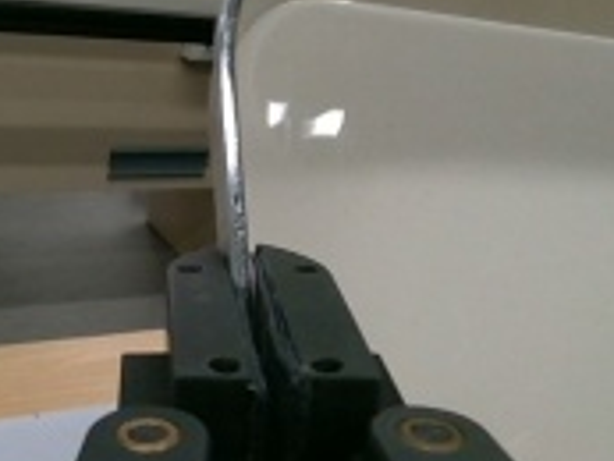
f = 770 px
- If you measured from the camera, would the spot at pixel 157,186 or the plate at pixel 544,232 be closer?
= plate at pixel 544,232
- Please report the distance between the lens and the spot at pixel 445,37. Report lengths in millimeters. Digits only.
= 202
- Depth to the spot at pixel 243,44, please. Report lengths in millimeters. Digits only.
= 177
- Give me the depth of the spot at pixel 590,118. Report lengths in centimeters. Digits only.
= 21.3
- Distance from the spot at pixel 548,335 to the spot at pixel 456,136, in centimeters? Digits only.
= 5.1
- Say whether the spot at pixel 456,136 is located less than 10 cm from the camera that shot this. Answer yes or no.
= No.
